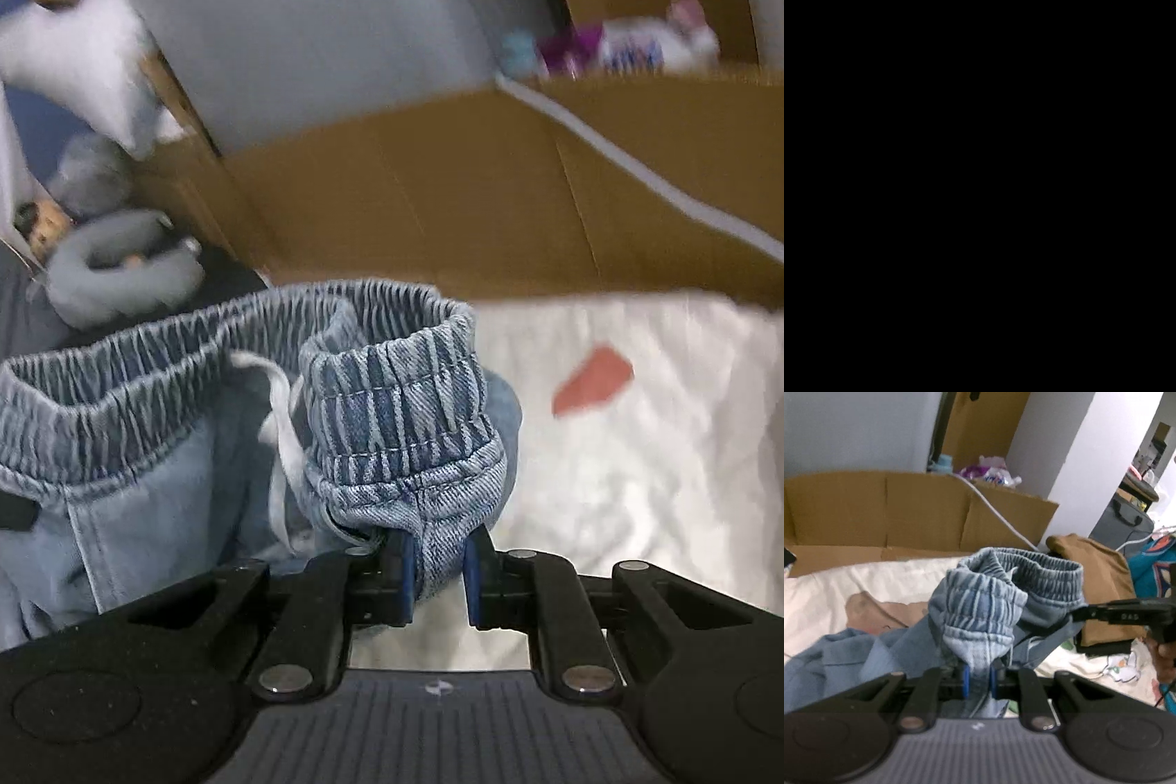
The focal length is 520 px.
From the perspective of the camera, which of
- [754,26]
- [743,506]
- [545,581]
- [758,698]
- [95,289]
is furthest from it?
[95,289]

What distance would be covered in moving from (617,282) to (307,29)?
0.457 metres

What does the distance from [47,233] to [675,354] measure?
97.6cm

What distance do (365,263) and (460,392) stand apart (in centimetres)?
62.6

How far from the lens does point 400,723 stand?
0.049m

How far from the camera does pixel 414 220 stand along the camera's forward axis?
598 mm

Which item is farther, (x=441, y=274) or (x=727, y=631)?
(x=441, y=274)

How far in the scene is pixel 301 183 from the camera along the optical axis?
26.11 inches

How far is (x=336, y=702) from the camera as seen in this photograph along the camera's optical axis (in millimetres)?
53

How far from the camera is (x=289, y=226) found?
0.756m

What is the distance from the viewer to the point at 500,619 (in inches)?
3.44

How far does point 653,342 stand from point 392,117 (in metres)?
0.347

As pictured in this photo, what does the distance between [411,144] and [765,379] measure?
0.411 metres

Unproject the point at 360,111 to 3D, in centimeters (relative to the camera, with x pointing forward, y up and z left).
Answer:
(55.7, 33.5, 4.5)

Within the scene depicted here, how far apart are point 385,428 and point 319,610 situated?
0.054 m

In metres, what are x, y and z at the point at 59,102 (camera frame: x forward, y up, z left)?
(0.658, 0.501, 0.595)

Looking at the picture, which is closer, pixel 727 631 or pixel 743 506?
pixel 727 631

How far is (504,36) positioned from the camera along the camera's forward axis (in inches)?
20.11

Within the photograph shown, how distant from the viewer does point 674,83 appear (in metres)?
0.284

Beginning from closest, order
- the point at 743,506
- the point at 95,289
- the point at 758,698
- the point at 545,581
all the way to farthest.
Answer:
the point at 758,698 < the point at 545,581 < the point at 743,506 < the point at 95,289

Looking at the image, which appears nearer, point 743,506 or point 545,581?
point 545,581

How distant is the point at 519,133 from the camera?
16.55 inches

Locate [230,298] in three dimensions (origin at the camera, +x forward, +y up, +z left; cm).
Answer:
(77.0, 14.4, 25.2)
